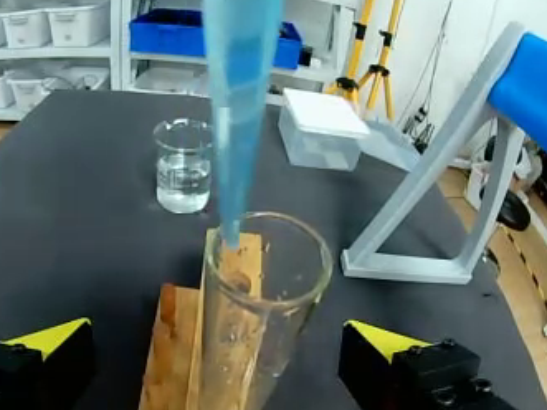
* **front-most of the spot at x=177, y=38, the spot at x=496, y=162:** The spot at x=496, y=162.
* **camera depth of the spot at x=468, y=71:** 2258 millimetres.
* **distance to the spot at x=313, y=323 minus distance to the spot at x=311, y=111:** -193 millimetres.
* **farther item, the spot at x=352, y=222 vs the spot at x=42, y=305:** The spot at x=352, y=222.
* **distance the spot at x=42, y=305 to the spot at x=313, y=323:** 232 millimetres.
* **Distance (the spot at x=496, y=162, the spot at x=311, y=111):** 273 millimetres.
